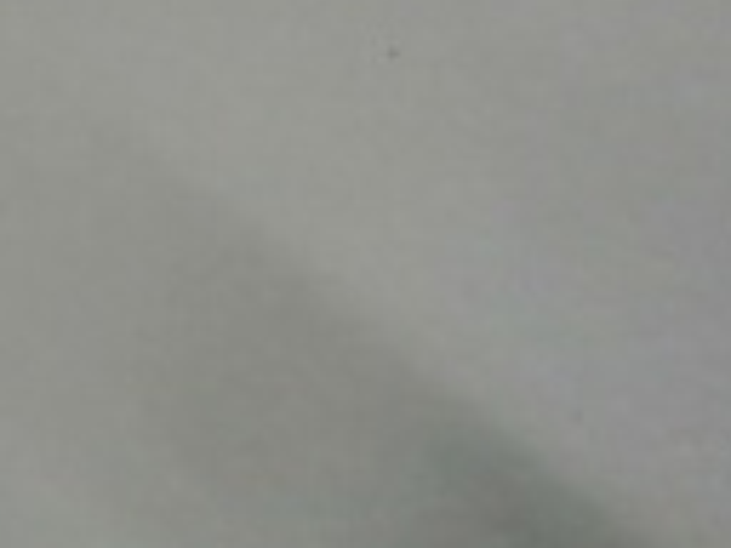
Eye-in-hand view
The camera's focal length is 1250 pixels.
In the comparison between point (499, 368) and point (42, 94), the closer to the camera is point (499, 368).
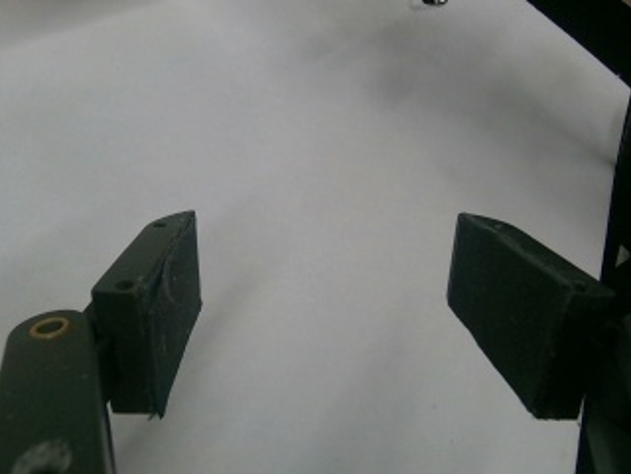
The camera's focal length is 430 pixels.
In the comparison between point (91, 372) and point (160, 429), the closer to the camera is point (91, 372).
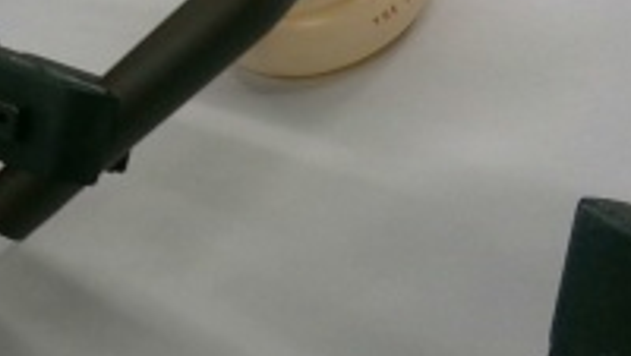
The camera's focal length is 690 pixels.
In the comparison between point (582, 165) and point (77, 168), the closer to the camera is point (77, 168).
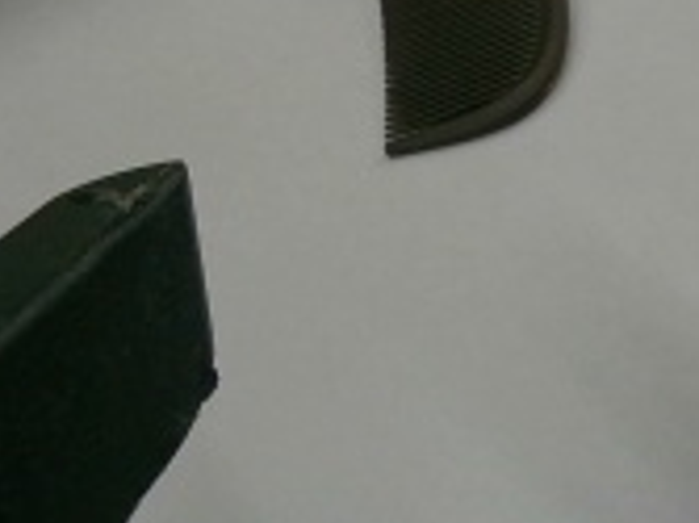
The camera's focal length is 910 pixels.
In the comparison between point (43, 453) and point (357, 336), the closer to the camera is point (43, 453).
